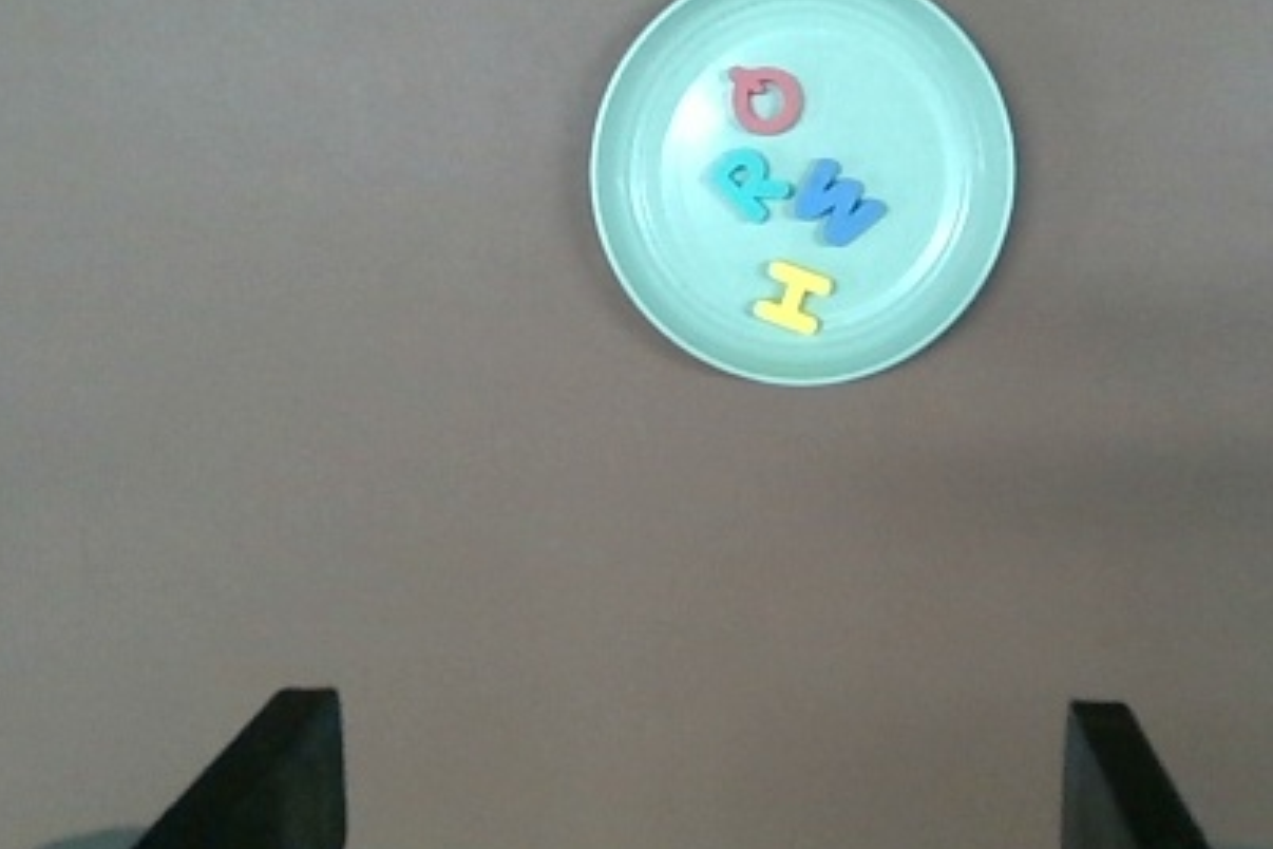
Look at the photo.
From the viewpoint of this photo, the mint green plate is 23.4 in away.
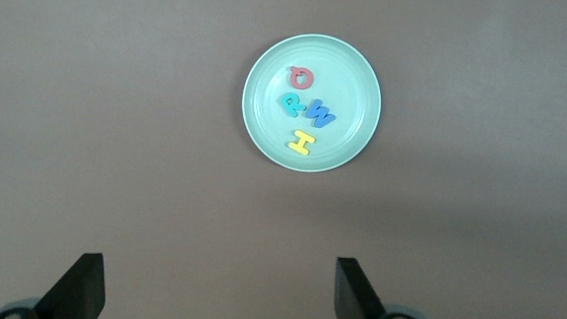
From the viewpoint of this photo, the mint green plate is 23.0 in away.
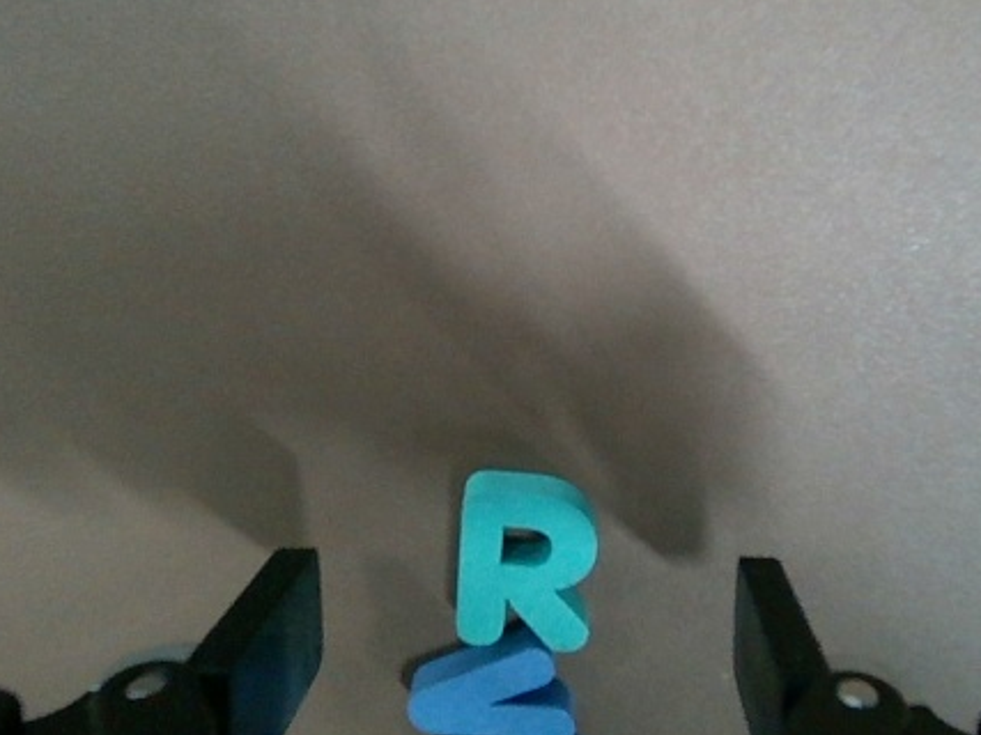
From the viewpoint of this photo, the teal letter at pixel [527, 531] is 6.5 in away.
